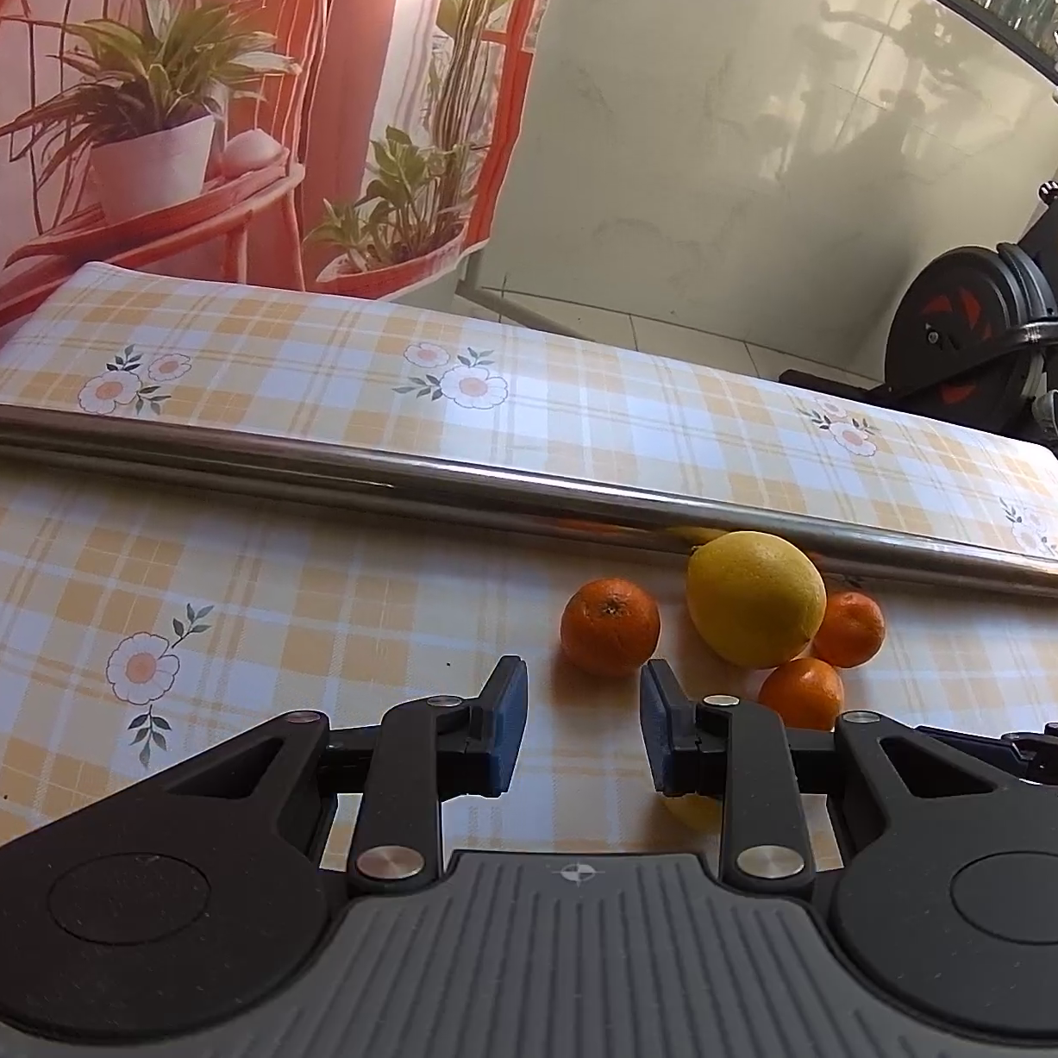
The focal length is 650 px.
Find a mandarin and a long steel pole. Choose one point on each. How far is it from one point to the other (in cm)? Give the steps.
Mandarin: at (611, 625), depth ≈ 24.0 cm
Long steel pole: at (506, 490), depth ≈ 27.6 cm
Difference in the image plane ≈ 6.8 cm
Depth difference = 27.6 − 24.0 = 3.6 cm
Straight-line distance = √(difference in the image plane² + depth difference²) = √(6.8² + 3.6²) = 7.7 cm
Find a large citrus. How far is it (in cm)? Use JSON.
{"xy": [756, 597], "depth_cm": 24.6}
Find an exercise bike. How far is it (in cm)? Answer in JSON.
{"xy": [980, 343], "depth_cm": 103.1}
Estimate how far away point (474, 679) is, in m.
0.241
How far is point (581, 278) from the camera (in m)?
1.339
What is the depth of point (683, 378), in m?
0.429
